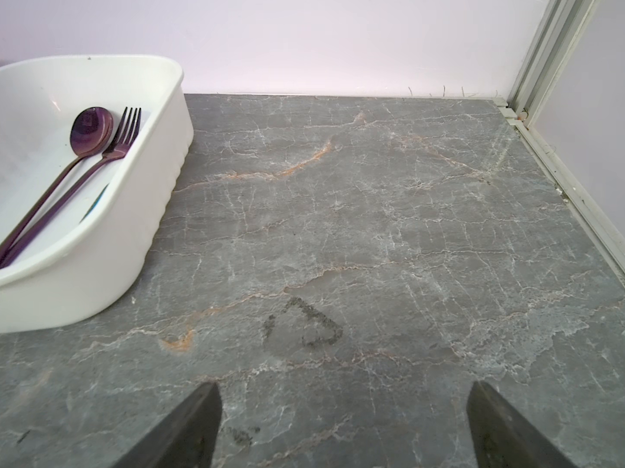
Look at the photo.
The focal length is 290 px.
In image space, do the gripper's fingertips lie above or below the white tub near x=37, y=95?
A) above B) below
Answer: B
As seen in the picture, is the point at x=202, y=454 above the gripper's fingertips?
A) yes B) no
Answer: B
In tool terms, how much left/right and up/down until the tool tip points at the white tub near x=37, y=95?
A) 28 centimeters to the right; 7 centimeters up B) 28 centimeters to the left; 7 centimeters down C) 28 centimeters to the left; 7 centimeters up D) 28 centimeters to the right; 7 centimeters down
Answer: C
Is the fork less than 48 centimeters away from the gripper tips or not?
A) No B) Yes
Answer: B
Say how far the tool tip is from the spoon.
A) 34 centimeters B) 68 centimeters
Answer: A
